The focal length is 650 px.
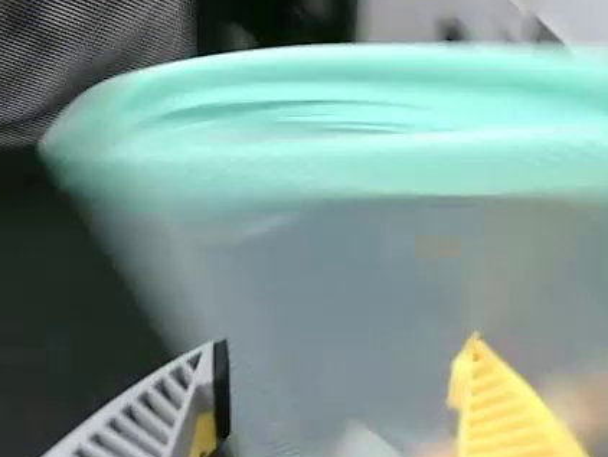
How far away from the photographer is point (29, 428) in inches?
11.62

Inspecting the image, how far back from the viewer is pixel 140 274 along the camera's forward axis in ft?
1.212

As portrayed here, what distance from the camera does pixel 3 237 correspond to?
0.387 m

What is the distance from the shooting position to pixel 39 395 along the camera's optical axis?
0.309 metres

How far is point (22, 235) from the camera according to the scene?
1.274ft

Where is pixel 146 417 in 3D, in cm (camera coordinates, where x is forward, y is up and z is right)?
(9.9, -2.9, -2.4)

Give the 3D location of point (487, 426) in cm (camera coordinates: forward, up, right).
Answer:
(10.1, -3.0, 2.8)

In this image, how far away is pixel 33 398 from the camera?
308mm

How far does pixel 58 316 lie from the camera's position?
1.131ft

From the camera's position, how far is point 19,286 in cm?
35.9

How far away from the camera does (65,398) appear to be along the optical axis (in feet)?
1.011

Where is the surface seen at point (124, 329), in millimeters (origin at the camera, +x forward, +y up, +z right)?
(340, -53, -95)
